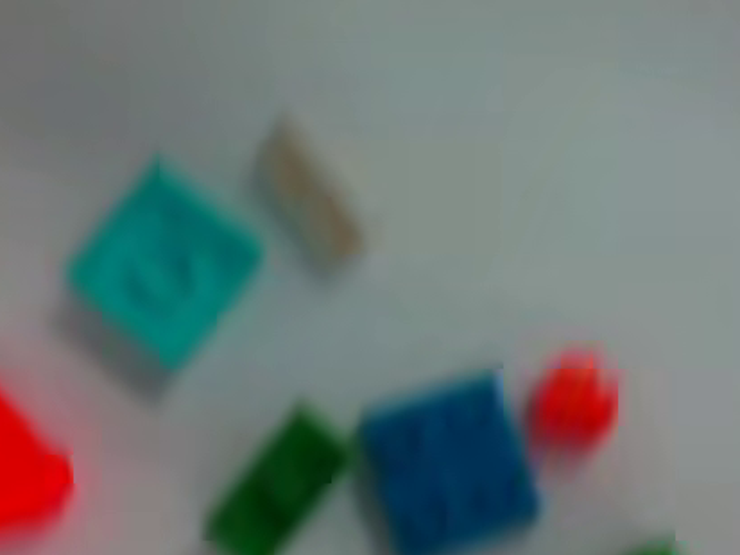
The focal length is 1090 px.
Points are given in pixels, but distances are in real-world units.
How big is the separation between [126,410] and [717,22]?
0.159 meters

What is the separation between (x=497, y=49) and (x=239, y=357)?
0.092 metres

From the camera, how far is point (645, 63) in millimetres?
250

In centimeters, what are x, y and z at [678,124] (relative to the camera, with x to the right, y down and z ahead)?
(7.0, -3.5, 24.7)

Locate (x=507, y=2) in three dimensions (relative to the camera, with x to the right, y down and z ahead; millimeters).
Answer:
(32, -64, 253)

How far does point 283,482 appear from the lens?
21.8cm

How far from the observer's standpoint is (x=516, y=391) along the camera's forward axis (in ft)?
0.765

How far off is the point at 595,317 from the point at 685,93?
0.057 m

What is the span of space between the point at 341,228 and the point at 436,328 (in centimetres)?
3.1

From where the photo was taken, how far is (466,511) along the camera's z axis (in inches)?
8.50

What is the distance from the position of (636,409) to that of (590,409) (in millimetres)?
14

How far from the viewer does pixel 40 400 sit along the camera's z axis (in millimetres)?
230

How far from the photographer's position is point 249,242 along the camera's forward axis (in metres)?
0.231

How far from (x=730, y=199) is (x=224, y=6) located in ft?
0.403

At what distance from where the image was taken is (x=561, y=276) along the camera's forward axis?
9.41 inches

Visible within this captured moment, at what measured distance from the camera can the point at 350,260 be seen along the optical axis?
239 mm

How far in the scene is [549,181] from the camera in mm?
244

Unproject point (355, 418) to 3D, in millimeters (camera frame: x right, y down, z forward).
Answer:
(-3, 30, 231)
